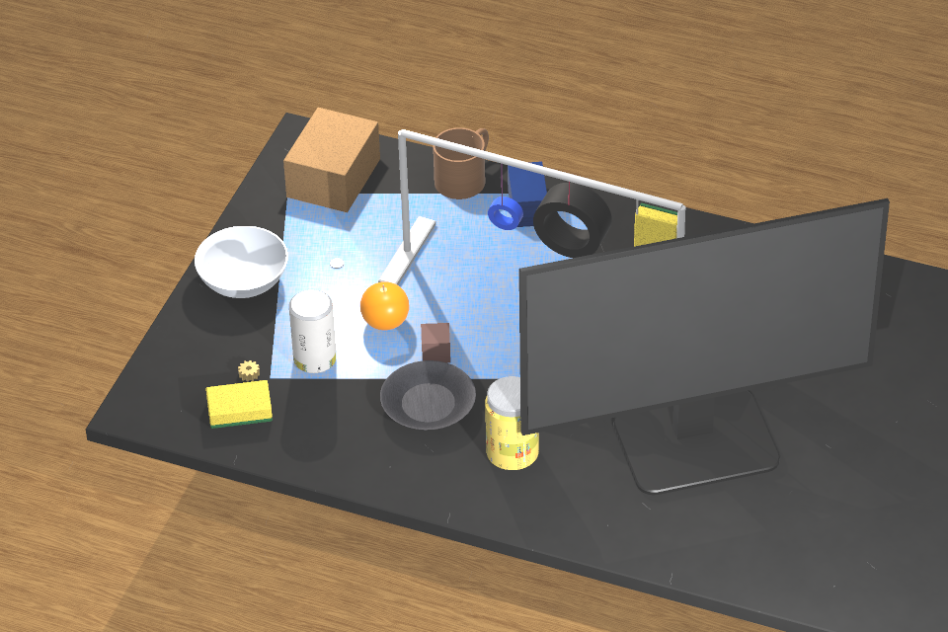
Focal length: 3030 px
Q: Estimate the distance between the camera and the block near (526, 191). No need to be exact.
A: 4.8 metres
Q: distance from camera to the sponge near (239, 404)? No need to be exact.
A: 4.5 metres
Q: What distance is there between the can near (312, 331) and the block near (526, 191)? No need to be exact.
A: 0.5 metres
Q: At what distance from the camera does the box near (332, 159) appear? No need to be exact.
A: 4.9 metres
Q: Please identify which of the spot at (355, 181) and the spot at (512, 155) is nearest the camera.
A: the spot at (355, 181)
